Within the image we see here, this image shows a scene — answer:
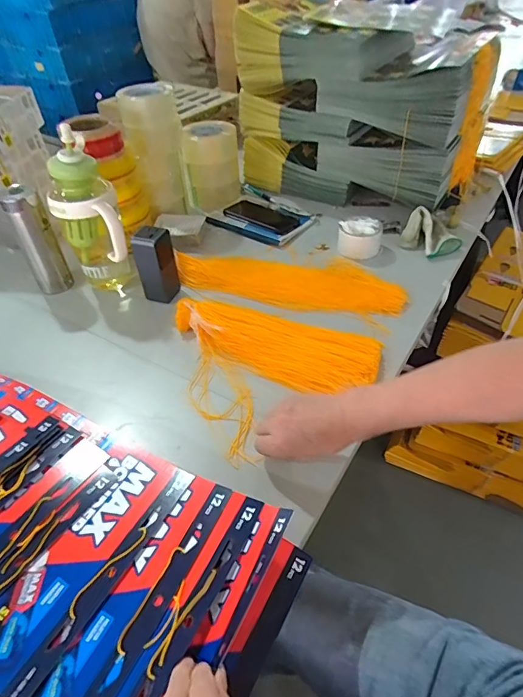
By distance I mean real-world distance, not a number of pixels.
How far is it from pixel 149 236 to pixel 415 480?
1046 mm

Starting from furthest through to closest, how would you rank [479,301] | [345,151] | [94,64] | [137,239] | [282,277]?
[94,64] → [479,301] → [345,151] → [282,277] → [137,239]

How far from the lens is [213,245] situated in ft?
3.061

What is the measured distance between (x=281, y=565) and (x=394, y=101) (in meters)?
0.807

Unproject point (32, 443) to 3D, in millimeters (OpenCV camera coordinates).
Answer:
(-254, 106, 491)

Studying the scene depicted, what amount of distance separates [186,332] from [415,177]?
554mm

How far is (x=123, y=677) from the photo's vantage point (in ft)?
1.118

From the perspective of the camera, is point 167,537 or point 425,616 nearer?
point 167,537

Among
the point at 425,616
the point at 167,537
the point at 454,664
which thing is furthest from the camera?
the point at 425,616

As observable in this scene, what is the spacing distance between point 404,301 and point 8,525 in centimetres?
64.0

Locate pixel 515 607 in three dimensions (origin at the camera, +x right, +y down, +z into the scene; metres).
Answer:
(0.653, 0.667, 1.137)

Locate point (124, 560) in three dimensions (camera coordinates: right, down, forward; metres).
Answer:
(-0.126, 0.195, 0.407)

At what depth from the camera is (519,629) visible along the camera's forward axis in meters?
1.116

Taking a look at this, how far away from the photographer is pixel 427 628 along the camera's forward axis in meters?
0.502

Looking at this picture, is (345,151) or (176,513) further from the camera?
(345,151)

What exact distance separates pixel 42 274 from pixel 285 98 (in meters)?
0.600

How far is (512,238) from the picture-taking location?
1.224 m

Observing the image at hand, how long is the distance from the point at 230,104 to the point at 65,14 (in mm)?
885

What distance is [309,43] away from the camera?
2.728 feet

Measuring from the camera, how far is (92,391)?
646 millimetres

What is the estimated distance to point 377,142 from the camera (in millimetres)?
889

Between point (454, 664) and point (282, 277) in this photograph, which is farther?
point (282, 277)

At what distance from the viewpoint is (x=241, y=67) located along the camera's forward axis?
92.4 centimetres
